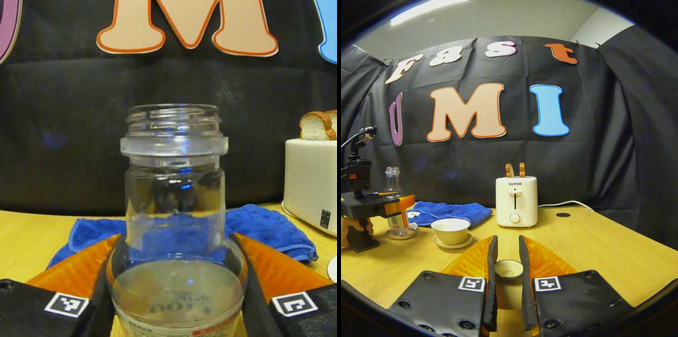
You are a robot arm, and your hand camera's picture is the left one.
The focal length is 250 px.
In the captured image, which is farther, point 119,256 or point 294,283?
point 119,256

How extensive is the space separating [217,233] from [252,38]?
1.507ft

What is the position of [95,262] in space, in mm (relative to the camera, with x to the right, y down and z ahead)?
(-35, 53, 109)

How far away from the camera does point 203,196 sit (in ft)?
0.300

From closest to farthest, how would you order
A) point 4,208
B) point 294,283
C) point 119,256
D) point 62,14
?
point 294,283
point 119,256
point 62,14
point 4,208

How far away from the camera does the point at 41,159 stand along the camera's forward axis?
0.435m

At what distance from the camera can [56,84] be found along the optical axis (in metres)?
0.388

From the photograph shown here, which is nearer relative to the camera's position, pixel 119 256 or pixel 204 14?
pixel 119 256

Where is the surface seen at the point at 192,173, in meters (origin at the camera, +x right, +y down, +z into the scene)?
(0.009, 0.002, 0.089)

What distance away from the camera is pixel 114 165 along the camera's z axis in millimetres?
446

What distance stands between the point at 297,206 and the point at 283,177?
11.3 centimetres

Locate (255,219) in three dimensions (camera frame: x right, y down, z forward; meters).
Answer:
(0.127, 0.088, 0.346)

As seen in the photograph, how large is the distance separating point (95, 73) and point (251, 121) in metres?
0.307

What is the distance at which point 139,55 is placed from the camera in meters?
0.387

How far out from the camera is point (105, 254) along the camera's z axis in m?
0.120

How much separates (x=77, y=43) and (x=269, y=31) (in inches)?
15.07

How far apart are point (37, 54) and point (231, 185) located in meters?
0.471

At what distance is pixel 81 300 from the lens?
2.96 inches

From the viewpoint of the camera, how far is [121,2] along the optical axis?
35.1 centimetres

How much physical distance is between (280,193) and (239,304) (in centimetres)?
45.3

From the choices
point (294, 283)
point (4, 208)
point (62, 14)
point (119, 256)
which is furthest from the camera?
point (4, 208)

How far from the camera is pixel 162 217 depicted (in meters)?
0.093

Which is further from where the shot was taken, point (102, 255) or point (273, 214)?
point (273, 214)
